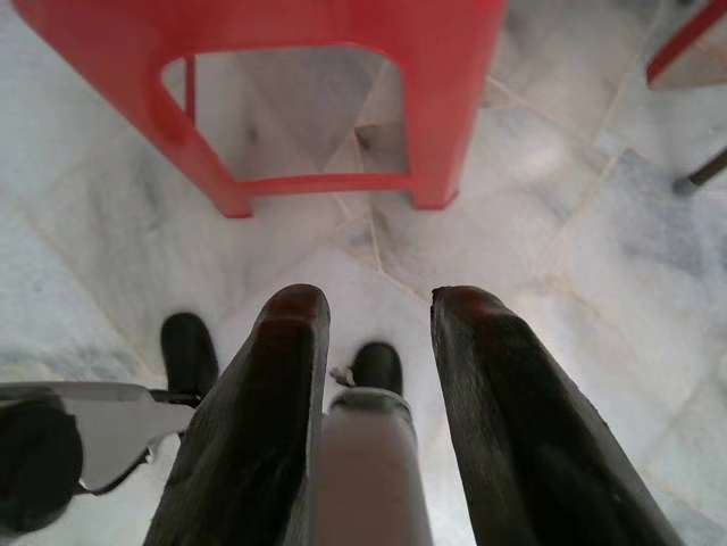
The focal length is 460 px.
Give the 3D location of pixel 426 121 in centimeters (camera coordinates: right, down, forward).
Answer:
(5.1, -11.4, 35.5)

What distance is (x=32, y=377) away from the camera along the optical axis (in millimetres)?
670

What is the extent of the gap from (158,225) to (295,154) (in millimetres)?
226

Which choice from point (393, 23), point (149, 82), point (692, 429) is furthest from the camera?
point (692, 429)

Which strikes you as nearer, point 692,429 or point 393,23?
point 393,23

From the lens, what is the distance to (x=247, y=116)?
66.7 centimetres

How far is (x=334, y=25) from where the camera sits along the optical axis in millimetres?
237

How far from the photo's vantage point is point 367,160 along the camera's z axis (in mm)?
659

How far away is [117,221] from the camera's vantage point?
26.46 inches

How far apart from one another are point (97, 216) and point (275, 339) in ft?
2.346

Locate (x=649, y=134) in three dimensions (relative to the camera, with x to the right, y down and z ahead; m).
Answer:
(0.408, -0.189, 0.642)

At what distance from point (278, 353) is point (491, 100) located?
667 millimetres

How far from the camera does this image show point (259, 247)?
66.0cm

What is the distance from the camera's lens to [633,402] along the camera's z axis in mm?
630

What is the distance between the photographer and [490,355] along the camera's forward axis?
68mm

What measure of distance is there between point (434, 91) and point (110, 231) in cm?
55.8

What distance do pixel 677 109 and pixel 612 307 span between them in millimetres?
295

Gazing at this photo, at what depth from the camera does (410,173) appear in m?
0.492

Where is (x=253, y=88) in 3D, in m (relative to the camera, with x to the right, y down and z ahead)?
(-0.156, -0.263, 0.668)

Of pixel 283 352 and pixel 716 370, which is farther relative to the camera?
pixel 716 370

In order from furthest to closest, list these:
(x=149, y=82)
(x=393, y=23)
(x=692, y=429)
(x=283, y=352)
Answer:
(x=692, y=429)
(x=149, y=82)
(x=393, y=23)
(x=283, y=352)

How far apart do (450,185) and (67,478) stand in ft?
1.509

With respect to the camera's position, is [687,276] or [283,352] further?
[687,276]
